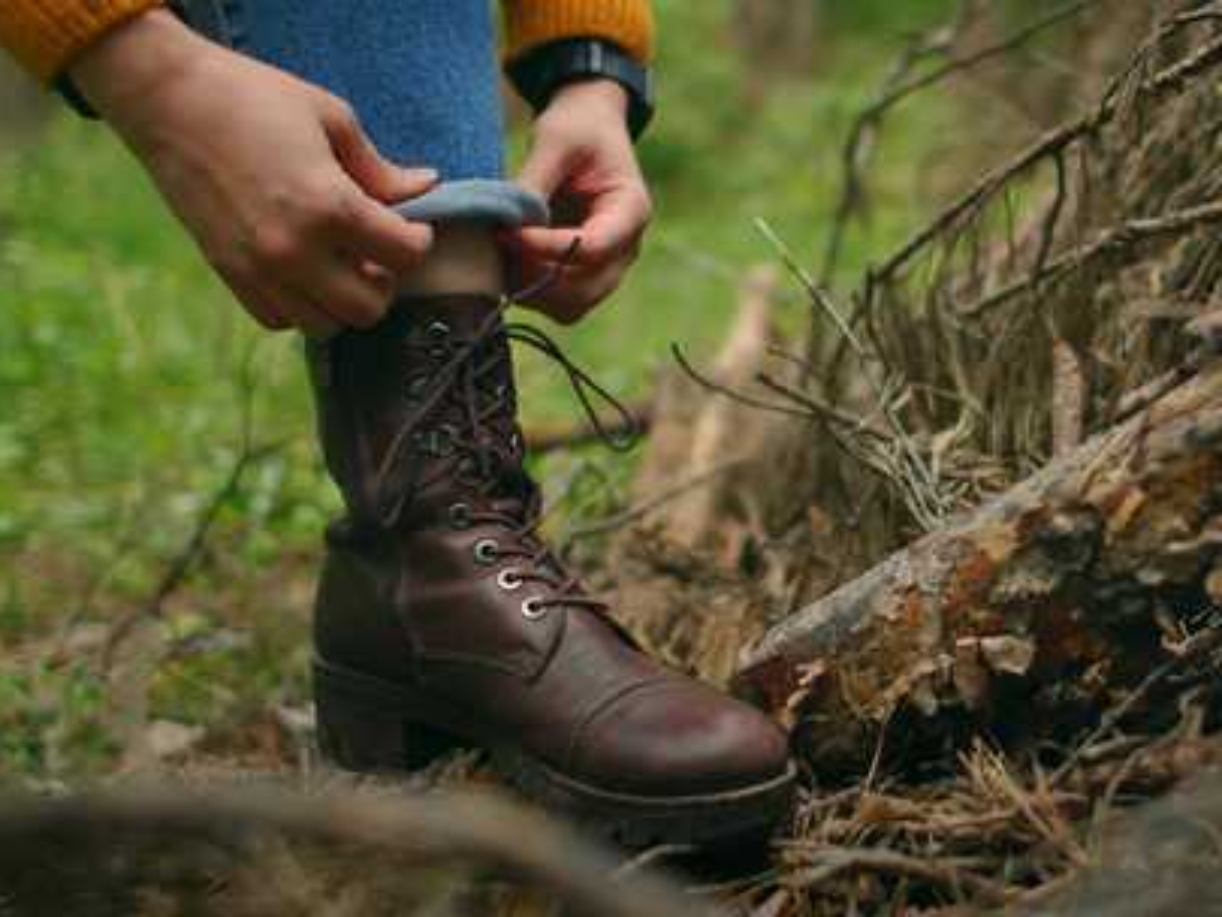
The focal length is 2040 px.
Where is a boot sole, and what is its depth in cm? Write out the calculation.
Position in the image: (435, 734)
Endpoints: (321, 710), (773, 831)
Span in the image = sqrt((773 - 321)^2 + (831 - 710)^2) = 468 px
Actual span: about 26.6 cm
Distance = focal length * actual span / span in the image = 2040 * 26.6 / 468 = 115.9 cm
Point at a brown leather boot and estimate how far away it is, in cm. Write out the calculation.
Position in the image: (499, 604)
Endpoints: (312, 345), (668, 840)
Span in the image = sqrt((668 - 312)^2 + (840 - 345)^2) = 610 px
Actual span: about 33.9 cm
Distance = focal length * actual span / span in the image = 2040 * 33.9 / 610 = 113.4 cm
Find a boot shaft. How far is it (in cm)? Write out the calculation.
Position in the image: (417, 405)
Endpoints: (348, 520), (481, 297)
Span in the image = sqrt((481 - 348)^2 + (520 - 297)^2) = 260 px
Actual span: about 14.6 cm
Distance = focal length * actual span / span in the image = 2040 * 14.6 / 260 = 114.6 cm
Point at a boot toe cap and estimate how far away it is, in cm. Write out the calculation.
Position in the image: (683, 743)
Endpoints: (577, 743), (786, 746)
Span in the image = sqrt((786 - 577)^2 + (746 - 743)^2) = 209 px
Actual span: about 10.6 cm
Distance = focal length * actual span / span in the image = 2040 * 10.6 / 209 = 103.5 cm
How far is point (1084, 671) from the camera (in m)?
1.018
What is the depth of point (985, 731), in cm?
105.0
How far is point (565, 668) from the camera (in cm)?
108.8
